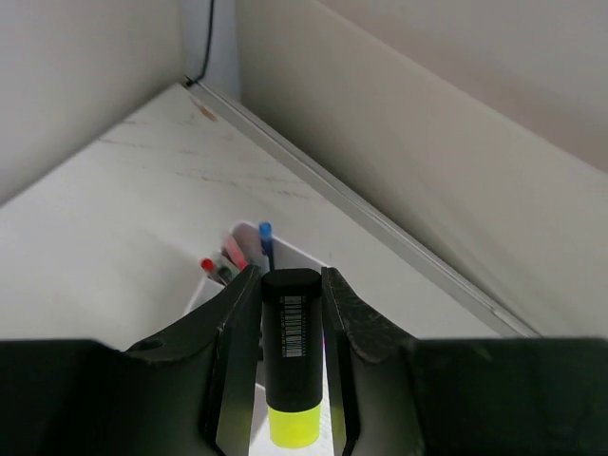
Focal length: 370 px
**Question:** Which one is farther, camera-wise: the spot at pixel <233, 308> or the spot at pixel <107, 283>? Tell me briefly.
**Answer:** The spot at pixel <107, 283>, by depth.

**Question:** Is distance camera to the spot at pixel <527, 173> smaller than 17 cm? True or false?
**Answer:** False.

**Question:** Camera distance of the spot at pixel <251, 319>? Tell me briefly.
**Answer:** Looks like 10.8 cm.

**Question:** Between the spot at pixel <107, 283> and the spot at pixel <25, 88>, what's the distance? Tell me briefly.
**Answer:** ~19.0 cm

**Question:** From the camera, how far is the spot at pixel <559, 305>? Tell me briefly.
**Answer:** The spot at pixel <559, 305> sits about 45.7 cm away.

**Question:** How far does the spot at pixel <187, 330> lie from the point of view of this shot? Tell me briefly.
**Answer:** Estimated at 8.3 cm.

